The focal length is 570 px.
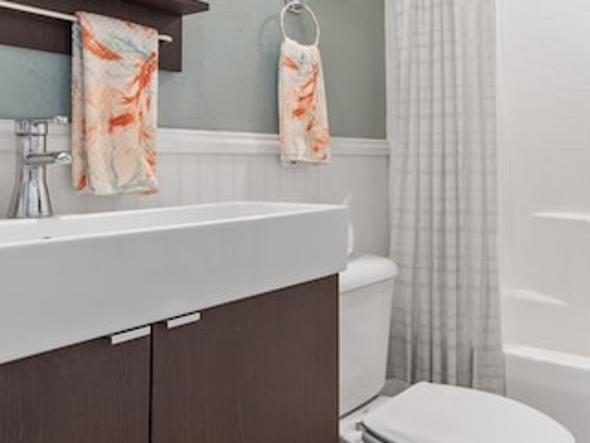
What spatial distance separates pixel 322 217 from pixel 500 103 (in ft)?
2.96

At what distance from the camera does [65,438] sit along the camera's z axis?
28.6 inches

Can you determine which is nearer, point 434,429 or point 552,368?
point 434,429

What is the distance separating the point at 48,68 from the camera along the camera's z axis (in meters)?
1.19

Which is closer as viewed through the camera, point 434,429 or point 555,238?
point 434,429

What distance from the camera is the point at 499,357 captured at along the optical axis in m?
1.64

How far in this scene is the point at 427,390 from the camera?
145 cm

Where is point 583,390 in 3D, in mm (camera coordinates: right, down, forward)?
(806, 477, 1499)

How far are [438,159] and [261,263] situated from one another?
0.98 m

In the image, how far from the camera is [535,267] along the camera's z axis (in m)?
2.30

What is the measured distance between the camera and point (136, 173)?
1225 millimetres

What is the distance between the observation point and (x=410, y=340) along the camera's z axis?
70.7 inches

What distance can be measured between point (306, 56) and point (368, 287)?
674mm

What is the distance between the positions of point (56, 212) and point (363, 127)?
1039 millimetres

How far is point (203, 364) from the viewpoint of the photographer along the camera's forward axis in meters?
0.86

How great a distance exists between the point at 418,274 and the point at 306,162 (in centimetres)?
51

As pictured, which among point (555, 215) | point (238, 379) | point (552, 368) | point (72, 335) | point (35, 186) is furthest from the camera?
point (555, 215)

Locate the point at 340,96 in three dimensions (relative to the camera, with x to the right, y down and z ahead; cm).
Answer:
(16, -41, 184)

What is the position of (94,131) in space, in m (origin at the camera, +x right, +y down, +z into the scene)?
(-0.37, -0.17, 1.16)

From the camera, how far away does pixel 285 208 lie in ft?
4.14

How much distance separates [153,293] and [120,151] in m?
0.50

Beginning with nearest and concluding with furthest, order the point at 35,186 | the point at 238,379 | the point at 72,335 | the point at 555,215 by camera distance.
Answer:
the point at 72,335 → the point at 238,379 → the point at 35,186 → the point at 555,215

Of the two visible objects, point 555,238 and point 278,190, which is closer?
point 278,190
